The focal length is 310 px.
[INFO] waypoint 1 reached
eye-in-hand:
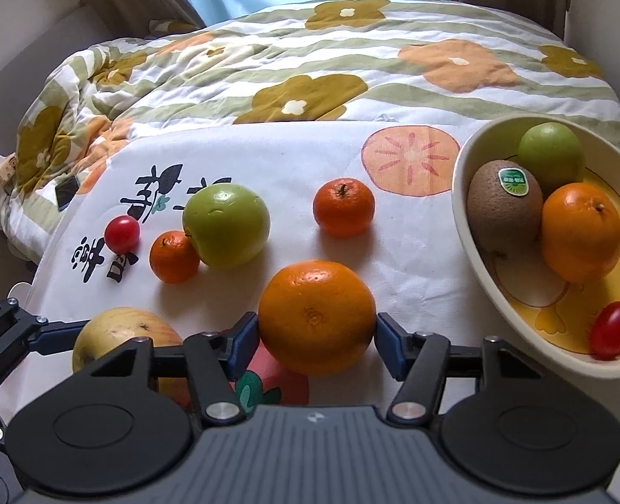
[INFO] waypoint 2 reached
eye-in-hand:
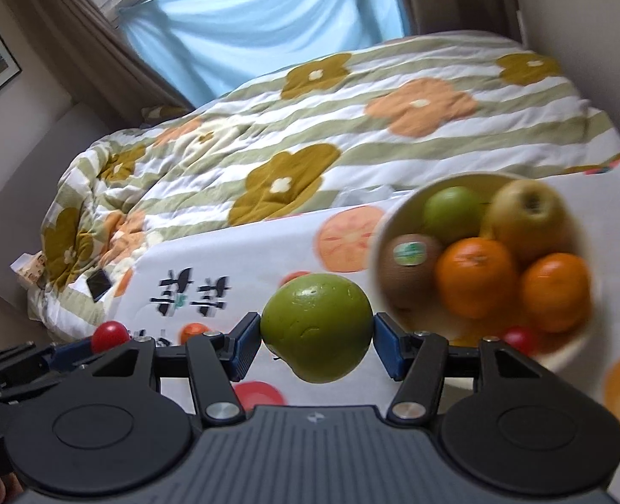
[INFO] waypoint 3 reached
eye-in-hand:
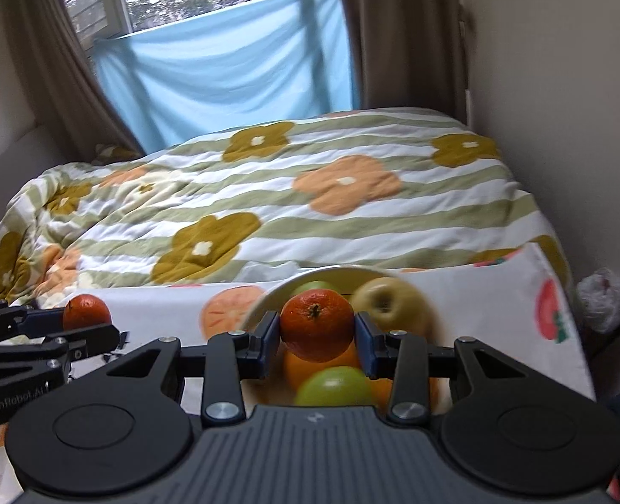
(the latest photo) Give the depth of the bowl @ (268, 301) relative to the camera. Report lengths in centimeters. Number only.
31.3
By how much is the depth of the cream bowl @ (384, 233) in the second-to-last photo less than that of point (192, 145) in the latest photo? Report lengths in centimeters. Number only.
92.6
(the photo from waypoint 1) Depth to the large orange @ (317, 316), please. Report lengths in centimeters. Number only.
12.2
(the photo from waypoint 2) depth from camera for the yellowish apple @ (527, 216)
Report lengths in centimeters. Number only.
19.1
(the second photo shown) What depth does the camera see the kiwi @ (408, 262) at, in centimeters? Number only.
23.1
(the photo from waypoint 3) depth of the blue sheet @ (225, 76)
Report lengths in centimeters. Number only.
132.8
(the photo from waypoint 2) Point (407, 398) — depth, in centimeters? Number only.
6.3
